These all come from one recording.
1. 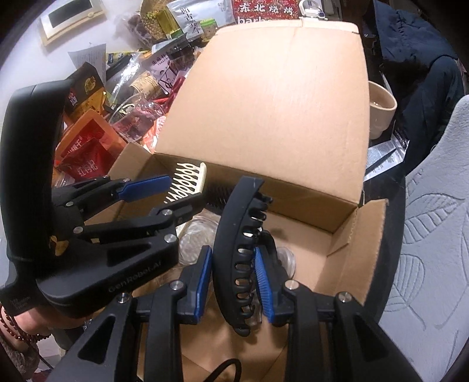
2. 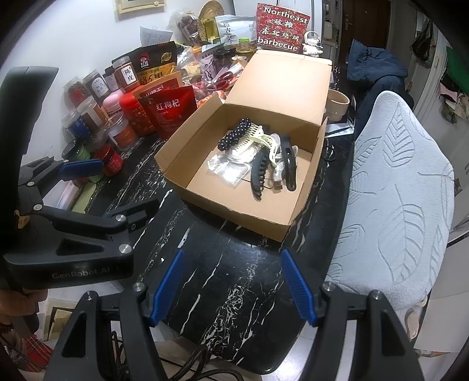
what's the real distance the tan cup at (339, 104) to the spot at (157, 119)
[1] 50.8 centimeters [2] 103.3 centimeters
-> [1] 50.8 centimeters
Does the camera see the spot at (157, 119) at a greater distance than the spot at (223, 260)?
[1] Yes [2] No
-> [1] Yes
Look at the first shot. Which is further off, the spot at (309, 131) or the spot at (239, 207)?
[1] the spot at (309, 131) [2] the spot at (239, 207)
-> [1] the spot at (309, 131)
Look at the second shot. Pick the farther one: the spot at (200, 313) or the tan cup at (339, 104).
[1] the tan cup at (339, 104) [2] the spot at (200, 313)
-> [1] the tan cup at (339, 104)
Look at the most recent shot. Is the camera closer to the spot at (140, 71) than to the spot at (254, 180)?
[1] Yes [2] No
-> [2] No
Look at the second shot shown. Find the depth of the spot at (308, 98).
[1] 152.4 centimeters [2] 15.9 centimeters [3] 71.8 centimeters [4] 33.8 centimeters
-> [4] 33.8 centimeters
